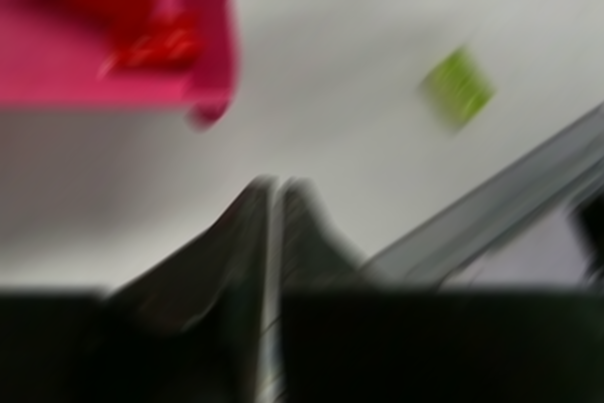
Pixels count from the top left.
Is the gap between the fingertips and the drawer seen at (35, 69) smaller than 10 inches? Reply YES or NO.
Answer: YES
